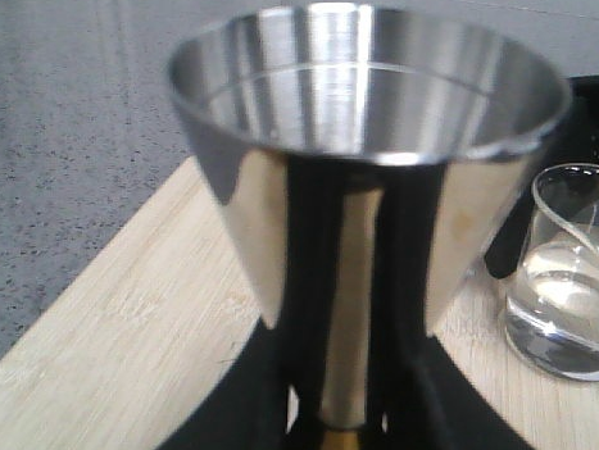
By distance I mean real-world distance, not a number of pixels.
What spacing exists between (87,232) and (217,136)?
0.250 m

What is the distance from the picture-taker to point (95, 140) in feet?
1.217

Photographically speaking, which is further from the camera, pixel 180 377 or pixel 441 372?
pixel 180 377

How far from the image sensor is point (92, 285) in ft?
0.799

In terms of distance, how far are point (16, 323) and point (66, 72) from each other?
25.0 centimetres

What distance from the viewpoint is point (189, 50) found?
86mm

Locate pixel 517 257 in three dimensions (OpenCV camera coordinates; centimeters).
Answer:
(8.3, 1.2, 23.6)

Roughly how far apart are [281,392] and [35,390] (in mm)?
143

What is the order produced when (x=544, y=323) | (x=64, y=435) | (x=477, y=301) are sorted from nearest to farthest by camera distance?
(x=64, y=435) → (x=544, y=323) → (x=477, y=301)

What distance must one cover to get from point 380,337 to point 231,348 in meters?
0.151

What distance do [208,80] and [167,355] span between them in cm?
14.8

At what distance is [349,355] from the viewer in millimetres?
81

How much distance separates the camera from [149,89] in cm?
43.6

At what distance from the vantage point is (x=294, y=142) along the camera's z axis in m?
0.099

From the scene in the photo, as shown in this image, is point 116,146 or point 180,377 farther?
point 116,146

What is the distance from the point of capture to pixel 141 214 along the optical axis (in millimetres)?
282

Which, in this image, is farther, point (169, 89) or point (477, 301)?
point (477, 301)

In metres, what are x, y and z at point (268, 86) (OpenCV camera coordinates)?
(-0.005, -0.021, 0.096)

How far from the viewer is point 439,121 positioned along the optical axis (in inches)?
3.70

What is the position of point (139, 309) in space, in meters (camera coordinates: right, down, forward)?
(-0.057, 0.030, 0.235)

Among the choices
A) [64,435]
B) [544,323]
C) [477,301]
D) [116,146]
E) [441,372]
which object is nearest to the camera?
[441,372]

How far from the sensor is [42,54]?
471 mm

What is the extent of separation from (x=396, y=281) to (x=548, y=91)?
3.3 cm
